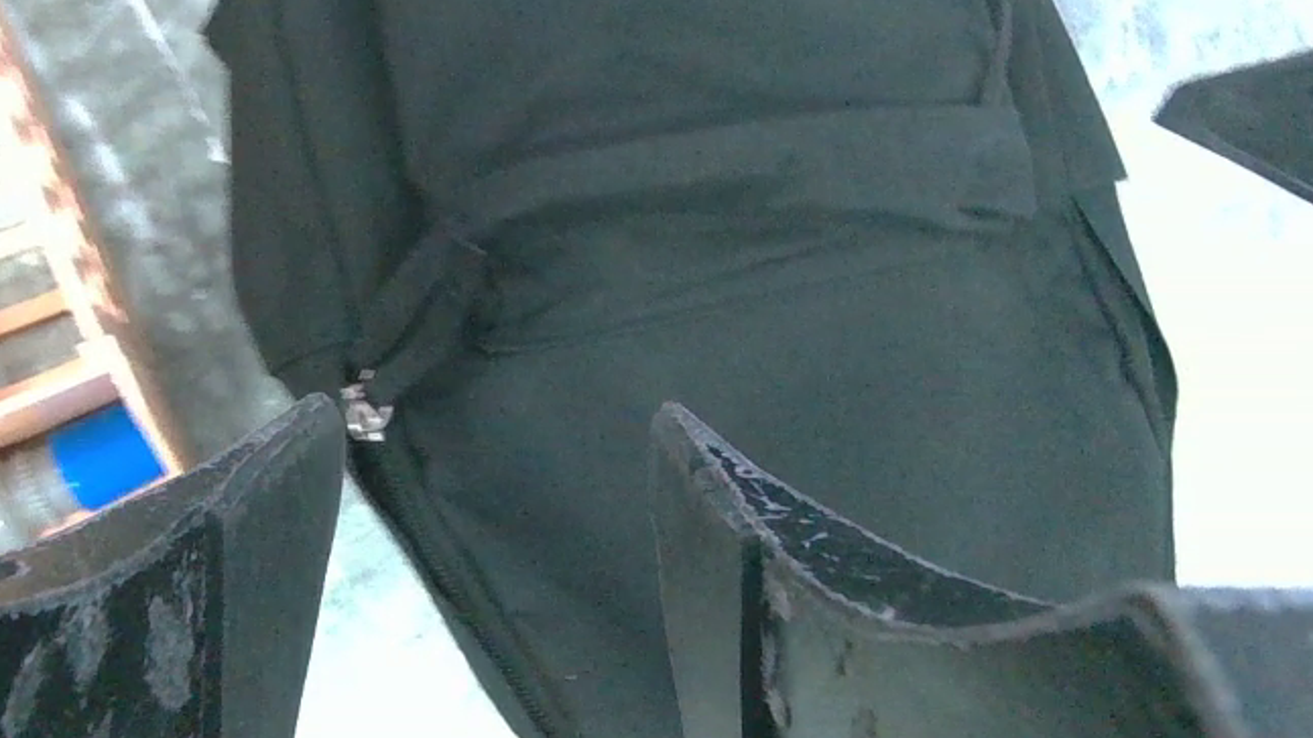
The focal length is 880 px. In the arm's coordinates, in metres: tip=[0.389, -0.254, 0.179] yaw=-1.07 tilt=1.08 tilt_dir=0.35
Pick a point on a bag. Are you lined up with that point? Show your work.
Bag: pixel (673, 145)
Going straight down, the gripper lands at: (423, 434)
Gap right in the picture ~ 0.069 m
Gap up in the picture ~ 0.084 m
Picture right, in the arm's axes = (cos(yaw), sin(yaw)) = (cos(-1.07), sin(-1.07)) = (0.480, -0.877)
Picture up, in the arm's axes = (-sin(yaw), cos(yaw)) = (0.877, 0.480)
Move = gap right * picture right + gap up * picture up = 0.069 * (0.480, -0.877) + 0.084 * (0.877, 0.480) = (0.107, -0.020) m
Goal = tip + move = (0.389, -0.254) + (0.107, -0.020) = (0.496, -0.274) m
Distance to move = sqrt(0.107**2 + (-0.020)**2) = 0.109 m
Lined up (within 0.02 m)? 0.109 >= 0.02, so no
